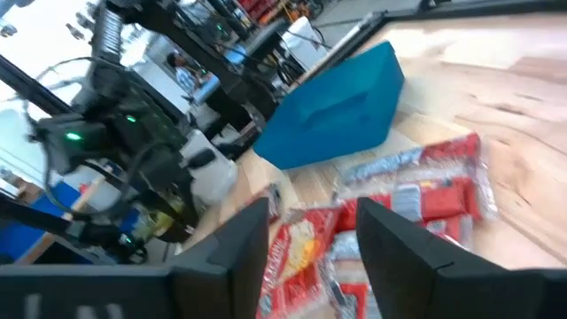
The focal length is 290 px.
Looking down the gripper's axis, the fingertips are behind the bags at pixel column 310, row 222 by 8.1 in.
